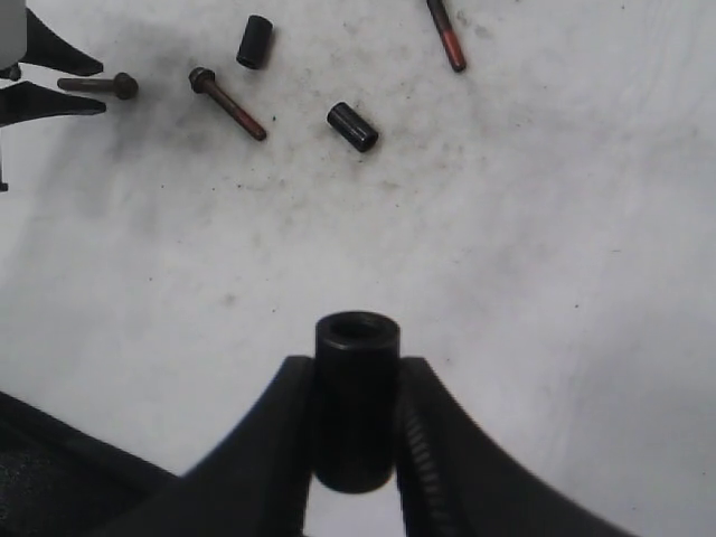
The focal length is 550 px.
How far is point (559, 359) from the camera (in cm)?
32.2
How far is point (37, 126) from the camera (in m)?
0.459
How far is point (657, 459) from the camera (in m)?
0.300
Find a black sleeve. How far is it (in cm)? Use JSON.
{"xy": [356, 415], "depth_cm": 10.6}
